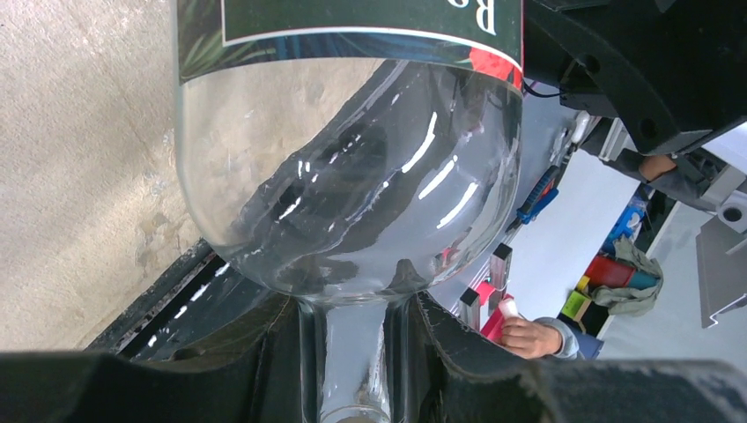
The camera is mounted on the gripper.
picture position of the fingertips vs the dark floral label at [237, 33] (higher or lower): Lower.
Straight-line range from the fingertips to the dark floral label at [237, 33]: 3.9 inches.
